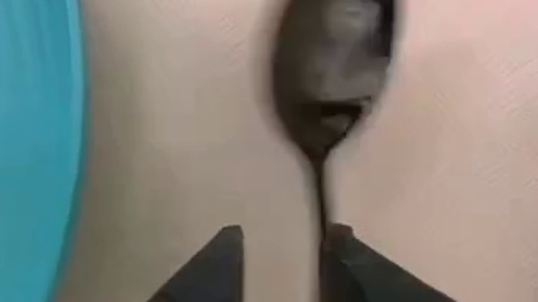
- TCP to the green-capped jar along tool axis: Not found
